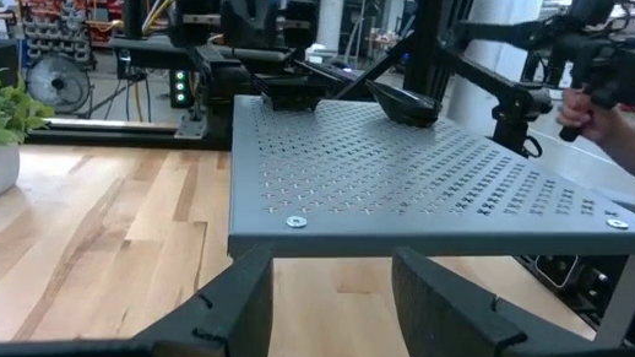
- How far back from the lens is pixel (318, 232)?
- 181 mm
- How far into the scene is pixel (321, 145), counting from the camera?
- 315 mm
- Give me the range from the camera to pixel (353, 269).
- 452 mm
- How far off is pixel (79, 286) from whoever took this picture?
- 392 mm
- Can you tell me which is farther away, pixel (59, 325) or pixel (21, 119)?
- Pixel (21, 119)
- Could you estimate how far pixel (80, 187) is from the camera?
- 587 mm
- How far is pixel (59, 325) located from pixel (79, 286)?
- 50 mm
